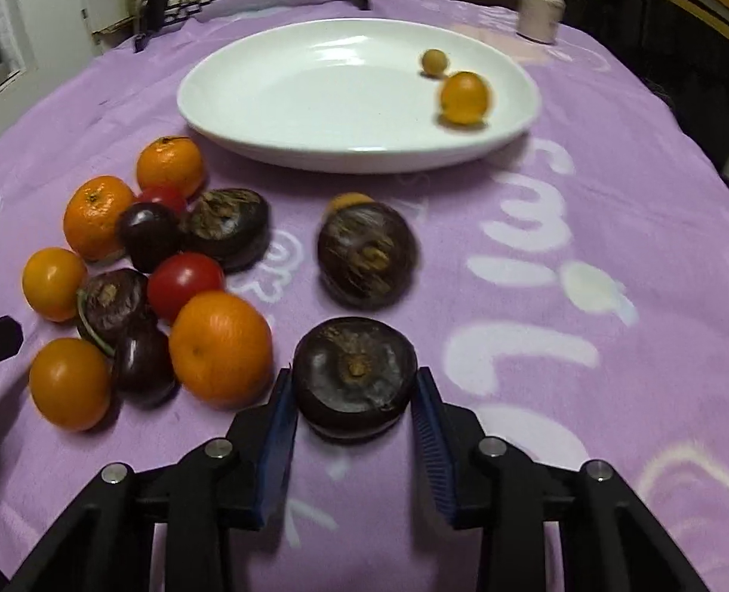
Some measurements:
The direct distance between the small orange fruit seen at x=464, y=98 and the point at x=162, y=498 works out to 0.242 m.
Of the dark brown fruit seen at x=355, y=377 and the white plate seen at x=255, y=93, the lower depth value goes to the dark brown fruit.
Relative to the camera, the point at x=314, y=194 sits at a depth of 0.185 m.
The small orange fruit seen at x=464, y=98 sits 0.200 m from the camera.
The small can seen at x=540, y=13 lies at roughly 0.363 m from the camera.
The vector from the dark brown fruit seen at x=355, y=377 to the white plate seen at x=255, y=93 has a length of 0.240 m.
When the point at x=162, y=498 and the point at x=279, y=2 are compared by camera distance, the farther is the point at x=279, y=2.
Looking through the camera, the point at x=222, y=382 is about 0.105 m away.
